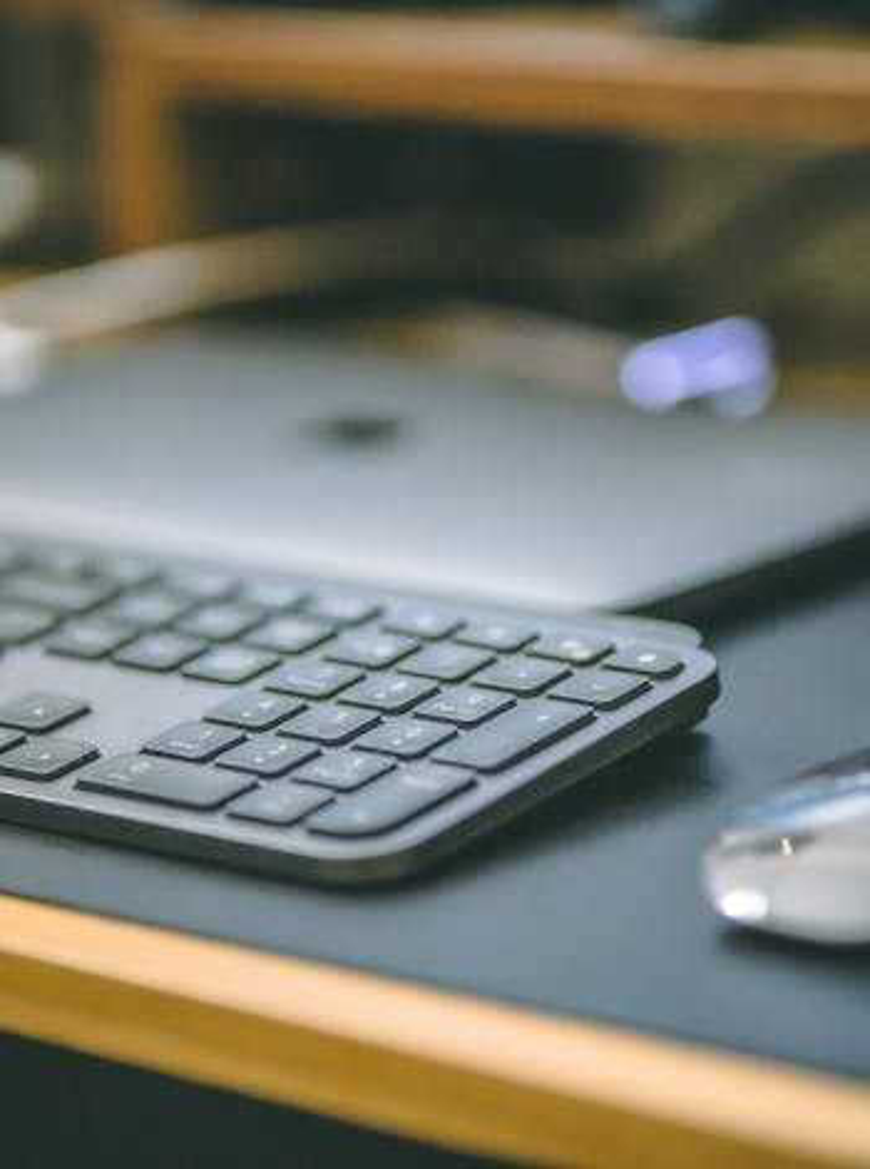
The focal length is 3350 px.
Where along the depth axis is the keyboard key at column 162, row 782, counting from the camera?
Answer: ~62 cm
